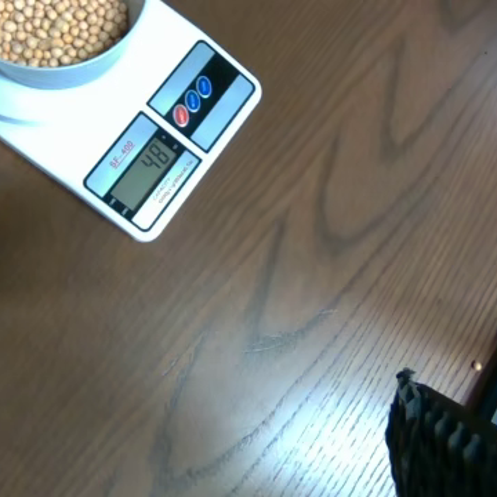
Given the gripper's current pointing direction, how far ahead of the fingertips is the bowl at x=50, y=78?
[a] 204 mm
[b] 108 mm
[a]
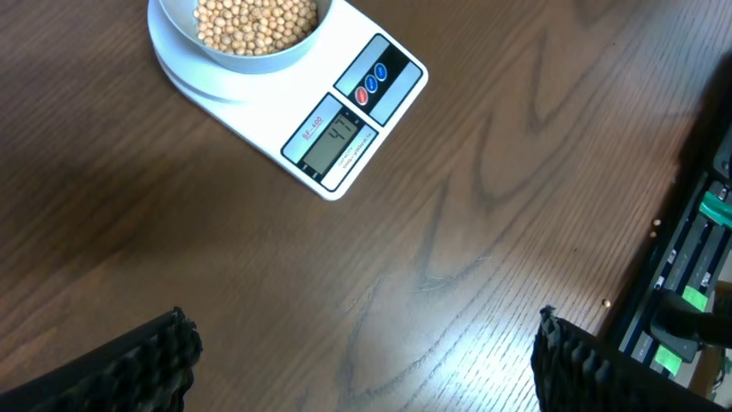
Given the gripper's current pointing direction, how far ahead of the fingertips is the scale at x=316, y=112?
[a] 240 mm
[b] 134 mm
[a]
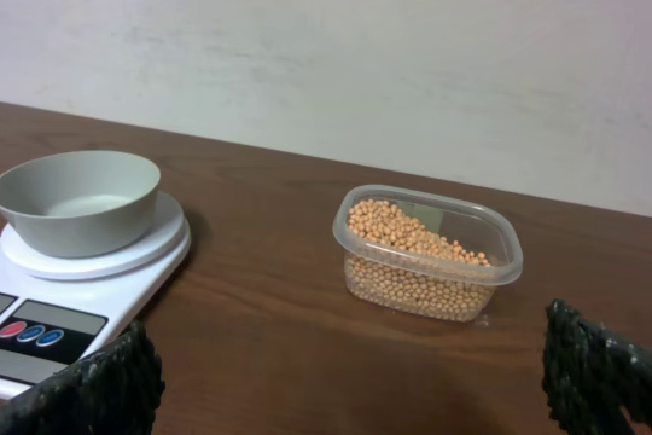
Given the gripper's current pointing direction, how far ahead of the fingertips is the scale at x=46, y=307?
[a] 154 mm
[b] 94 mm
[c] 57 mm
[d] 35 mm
[a]
